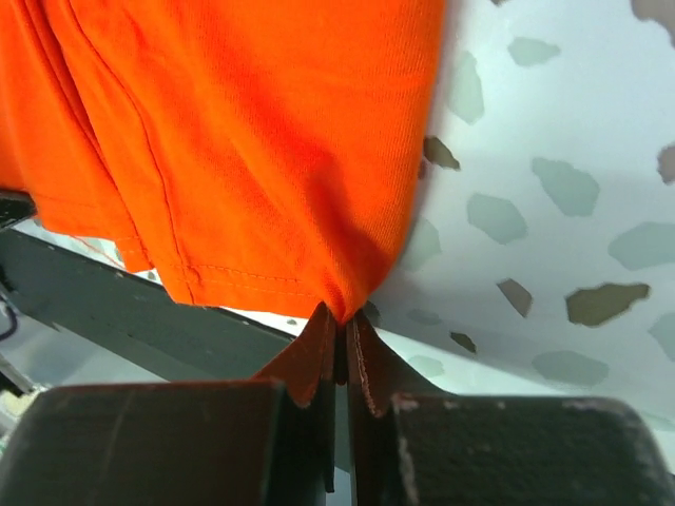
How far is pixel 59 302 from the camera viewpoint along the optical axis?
321 mm

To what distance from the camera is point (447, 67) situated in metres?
0.083

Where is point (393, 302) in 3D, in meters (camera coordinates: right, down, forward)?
(0.016, 0.014, 0.137)

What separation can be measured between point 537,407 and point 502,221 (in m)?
0.073

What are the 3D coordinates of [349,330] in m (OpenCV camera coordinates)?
(0.001, 0.020, 0.115)

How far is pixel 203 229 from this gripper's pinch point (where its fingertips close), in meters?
0.060

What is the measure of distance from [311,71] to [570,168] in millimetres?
62

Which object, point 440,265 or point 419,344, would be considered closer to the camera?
point 440,265

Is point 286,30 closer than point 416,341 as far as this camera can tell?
Yes

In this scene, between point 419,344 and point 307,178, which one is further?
point 419,344

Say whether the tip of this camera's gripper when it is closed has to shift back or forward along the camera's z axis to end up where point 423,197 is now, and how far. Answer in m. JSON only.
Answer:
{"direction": "back", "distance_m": 0.044}

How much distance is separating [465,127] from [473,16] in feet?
0.070

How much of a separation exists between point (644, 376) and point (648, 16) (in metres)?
0.088

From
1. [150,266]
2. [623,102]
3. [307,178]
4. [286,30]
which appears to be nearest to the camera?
[623,102]

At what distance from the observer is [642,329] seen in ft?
0.326

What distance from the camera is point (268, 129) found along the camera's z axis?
113 millimetres

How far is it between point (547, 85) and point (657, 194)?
0.030 m

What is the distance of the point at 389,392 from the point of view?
2.89 inches

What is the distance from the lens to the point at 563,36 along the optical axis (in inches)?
2.77

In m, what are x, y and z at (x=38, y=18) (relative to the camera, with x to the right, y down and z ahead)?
(-0.096, -0.075, 0.128)

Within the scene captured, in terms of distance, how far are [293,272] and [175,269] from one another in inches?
2.24

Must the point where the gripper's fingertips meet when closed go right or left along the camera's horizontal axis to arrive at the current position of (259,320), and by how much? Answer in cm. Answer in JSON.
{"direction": "left", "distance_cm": 3.8}

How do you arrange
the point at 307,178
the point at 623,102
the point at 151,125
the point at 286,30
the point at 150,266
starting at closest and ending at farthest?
the point at 623,102
the point at 286,30
the point at 307,178
the point at 151,125
the point at 150,266

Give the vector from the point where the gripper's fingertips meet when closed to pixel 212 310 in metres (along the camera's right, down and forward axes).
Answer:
(-0.064, 0.007, 0.054)

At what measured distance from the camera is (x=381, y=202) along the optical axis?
0.361 feet

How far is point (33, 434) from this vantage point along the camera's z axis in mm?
31

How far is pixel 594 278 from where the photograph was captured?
0.097m
